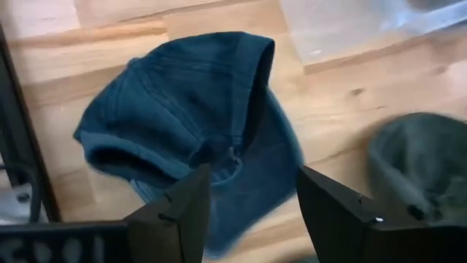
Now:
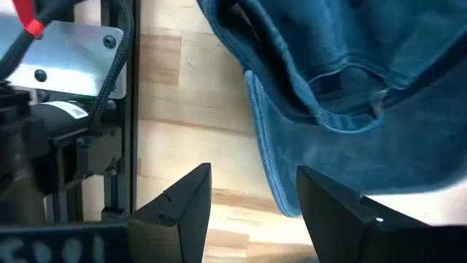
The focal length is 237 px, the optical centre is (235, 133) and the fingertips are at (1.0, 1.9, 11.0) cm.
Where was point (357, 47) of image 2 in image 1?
[206, 123]
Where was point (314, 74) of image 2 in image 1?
[188, 154]
